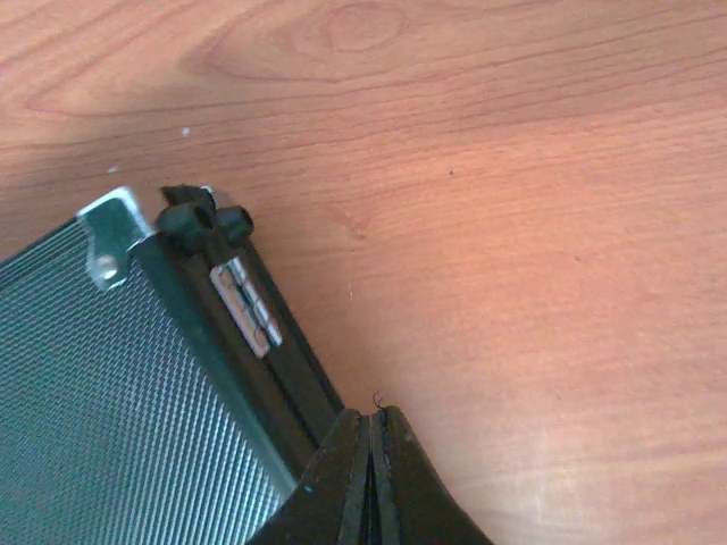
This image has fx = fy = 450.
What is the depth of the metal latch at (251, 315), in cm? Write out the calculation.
True span ≈ 3.0 cm
Endpoints: (222, 264), (270, 346)
Apparent span = √((270 - 222)² + (346 - 264)²) = 95 px
Depth = focal length · true span / apparent span = 450 · 3.0 / 95 = 14.2 cm
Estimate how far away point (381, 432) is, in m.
0.082
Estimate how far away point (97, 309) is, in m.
0.120
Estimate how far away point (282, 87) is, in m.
0.169
